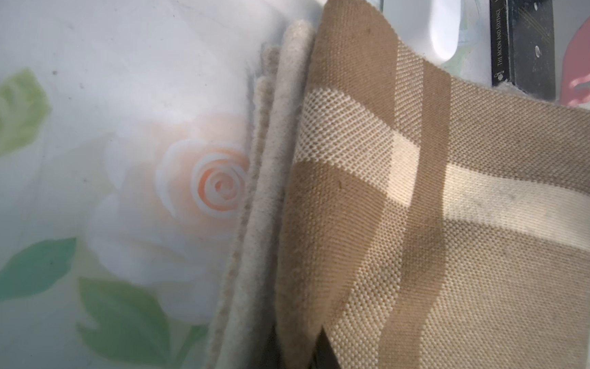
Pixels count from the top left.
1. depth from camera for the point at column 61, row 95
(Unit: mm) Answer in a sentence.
From the viewpoint of this photo, the point at column 61, row 95 is 91 mm away.
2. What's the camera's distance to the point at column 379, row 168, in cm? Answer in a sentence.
The point at column 379, row 168 has a depth from the camera of 10.7 cm.
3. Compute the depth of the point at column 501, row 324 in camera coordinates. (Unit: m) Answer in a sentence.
The estimated depth of the point at column 501, row 324 from the camera is 0.116 m.
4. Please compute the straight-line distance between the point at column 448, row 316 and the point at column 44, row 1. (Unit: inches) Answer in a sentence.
The distance of the point at column 448, row 316 from the point at column 44, row 1 is about 8.5 in.
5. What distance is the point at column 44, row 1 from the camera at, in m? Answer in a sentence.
The distance from the camera to the point at column 44, row 1 is 0.091 m.
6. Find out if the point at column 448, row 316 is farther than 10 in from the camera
No
